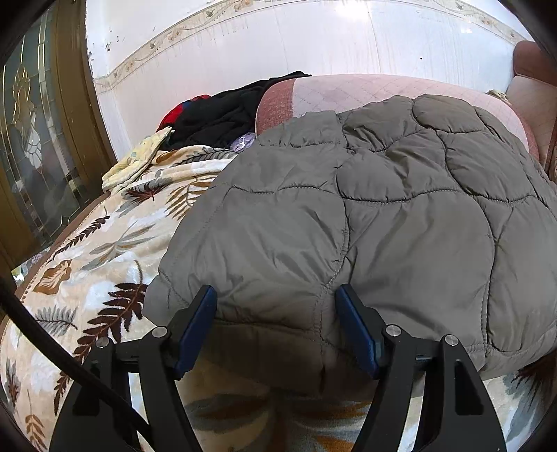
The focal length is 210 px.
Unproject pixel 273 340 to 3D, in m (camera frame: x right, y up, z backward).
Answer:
(-0.002, -0.056, -0.102)

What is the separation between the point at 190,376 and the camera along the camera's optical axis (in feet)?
0.441

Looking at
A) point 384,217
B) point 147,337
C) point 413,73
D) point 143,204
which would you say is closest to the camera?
point 147,337

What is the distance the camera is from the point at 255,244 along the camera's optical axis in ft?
0.428

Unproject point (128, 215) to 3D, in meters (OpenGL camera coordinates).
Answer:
(-0.315, 0.036, -0.376)

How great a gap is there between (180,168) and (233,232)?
1.284 ft

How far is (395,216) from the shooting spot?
0.120 metres

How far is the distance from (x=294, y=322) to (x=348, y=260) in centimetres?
4.5

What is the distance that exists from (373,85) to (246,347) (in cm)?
48.8

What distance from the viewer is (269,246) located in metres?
0.128

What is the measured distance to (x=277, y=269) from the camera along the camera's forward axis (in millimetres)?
118

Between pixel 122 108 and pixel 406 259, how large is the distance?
1235 millimetres

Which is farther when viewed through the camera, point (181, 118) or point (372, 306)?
point (181, 118)

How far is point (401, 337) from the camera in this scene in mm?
64

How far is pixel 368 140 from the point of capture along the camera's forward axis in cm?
18.7

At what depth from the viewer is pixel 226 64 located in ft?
1.833

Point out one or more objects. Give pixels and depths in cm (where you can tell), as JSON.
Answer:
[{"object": "leaf-patterned blanket", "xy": [104, 250], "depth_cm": 29.3}, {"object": "grey quilted jacket", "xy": [400, 208], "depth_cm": 12.1}, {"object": "glass-panelled door", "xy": [34, 139]}]

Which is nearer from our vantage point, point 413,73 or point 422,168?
point 422,168
